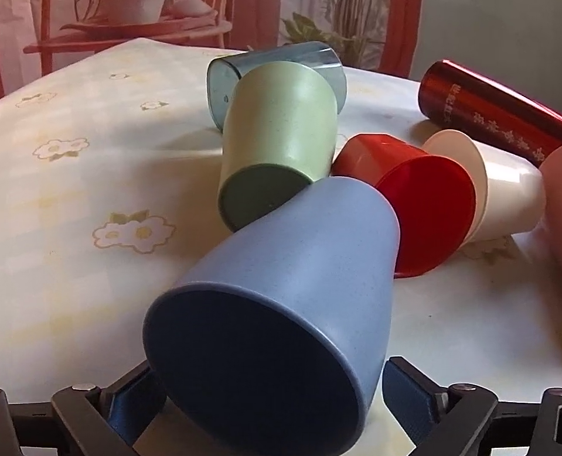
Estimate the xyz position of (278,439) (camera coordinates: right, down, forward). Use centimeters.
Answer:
(-0.1, 5.8, 11.1)

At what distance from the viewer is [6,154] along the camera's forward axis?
303 mm

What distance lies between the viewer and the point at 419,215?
0.213 m

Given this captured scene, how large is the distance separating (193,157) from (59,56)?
29.45 inches

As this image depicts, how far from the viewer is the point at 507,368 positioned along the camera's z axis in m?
0.175

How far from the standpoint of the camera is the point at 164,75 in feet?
1.504

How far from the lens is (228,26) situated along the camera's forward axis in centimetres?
92.4

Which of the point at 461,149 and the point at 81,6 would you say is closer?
the point at 461,149

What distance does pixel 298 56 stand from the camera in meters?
0.319

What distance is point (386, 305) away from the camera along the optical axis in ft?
0.391

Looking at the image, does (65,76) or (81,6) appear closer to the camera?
(65,76)

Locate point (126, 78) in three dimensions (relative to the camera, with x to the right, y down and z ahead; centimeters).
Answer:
(-17.1, -16.9, 44.8)

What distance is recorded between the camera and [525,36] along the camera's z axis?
1176 millimetres

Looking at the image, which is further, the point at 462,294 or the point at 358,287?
the point at 462,294

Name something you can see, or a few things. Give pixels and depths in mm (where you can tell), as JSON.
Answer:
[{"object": "green cup", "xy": [275, 144], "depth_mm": 209}, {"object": "red cup", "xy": [419, 209], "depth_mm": 211}, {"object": "flowered tablecloth", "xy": [3, 216], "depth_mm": 239}, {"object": "white cup", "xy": [501, 186], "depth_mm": 210}, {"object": "blue cup", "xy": [278, 315]}, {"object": "clear teal tumbler", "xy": [320, 57]}]

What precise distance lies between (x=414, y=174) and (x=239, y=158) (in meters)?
0.083

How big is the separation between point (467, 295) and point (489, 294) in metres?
0.014

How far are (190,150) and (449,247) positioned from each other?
19.3 cm
